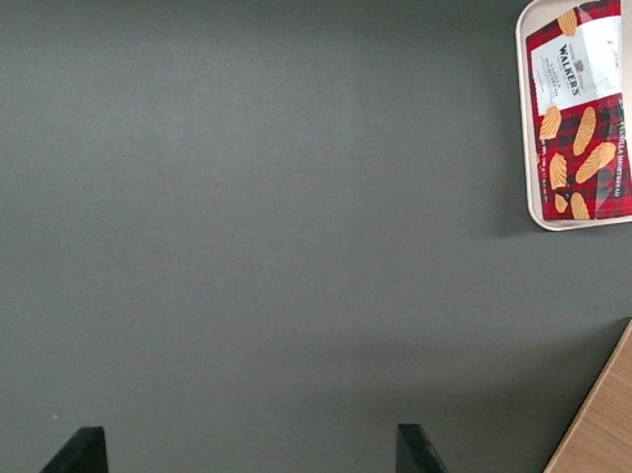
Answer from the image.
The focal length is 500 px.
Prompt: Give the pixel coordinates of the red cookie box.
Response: (578, 109)

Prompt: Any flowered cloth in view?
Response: no

